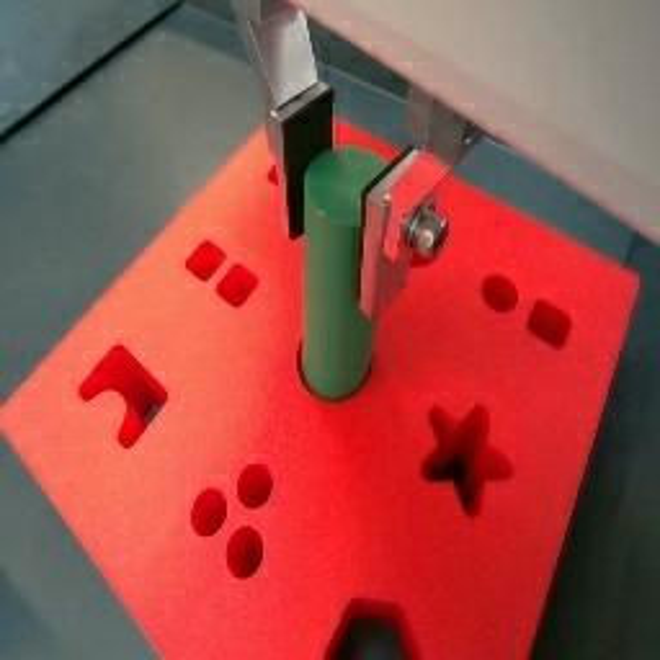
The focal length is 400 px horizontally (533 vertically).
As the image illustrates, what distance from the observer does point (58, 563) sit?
0.686 feet

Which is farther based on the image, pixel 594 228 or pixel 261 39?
pixel 594 228

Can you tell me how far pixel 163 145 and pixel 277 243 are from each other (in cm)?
19.6

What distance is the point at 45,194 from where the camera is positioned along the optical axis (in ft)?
1.113

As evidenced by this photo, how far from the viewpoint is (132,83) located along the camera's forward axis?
40.5 cm

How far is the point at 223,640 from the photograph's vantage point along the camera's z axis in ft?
0.475

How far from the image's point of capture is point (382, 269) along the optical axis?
0.130 metres

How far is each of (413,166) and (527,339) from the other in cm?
11.3

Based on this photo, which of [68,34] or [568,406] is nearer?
[568,406]

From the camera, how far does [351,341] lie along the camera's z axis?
16.8cm

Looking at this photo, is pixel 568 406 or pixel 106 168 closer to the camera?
pixel 568 406

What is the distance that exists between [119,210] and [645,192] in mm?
345

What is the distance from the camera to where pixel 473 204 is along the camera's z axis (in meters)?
0.231

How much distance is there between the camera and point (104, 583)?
0.203 meters

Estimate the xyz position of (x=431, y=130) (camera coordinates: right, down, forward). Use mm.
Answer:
(29, -39, 105)

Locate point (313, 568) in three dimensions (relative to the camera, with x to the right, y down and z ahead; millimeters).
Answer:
(-4, 69, 153)

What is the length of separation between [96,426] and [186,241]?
90mm

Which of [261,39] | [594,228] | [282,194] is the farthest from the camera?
[594,228]

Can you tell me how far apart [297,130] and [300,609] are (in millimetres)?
128

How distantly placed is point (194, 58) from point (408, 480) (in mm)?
402

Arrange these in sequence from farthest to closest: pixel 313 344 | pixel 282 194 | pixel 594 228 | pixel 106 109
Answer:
pixel 106 109 → pixel 594 228 → pixel 313 344 → pixel 282 194

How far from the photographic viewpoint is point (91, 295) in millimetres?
288

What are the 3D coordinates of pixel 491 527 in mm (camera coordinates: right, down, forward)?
(66, 58, 156)
